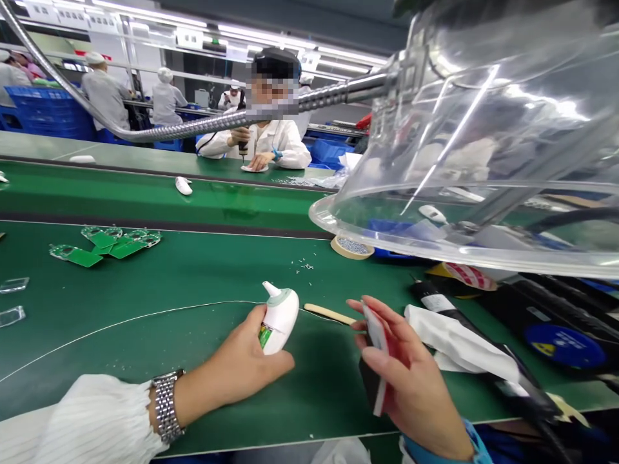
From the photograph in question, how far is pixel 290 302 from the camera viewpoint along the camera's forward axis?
0.231m

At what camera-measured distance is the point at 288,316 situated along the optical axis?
0.222 meters

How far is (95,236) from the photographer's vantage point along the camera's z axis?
0.843 feet

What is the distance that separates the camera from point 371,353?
0.593 feet

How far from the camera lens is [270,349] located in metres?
0.200

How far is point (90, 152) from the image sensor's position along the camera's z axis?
57.4cm

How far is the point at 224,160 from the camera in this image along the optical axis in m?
0.896

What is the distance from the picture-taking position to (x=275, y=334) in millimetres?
209
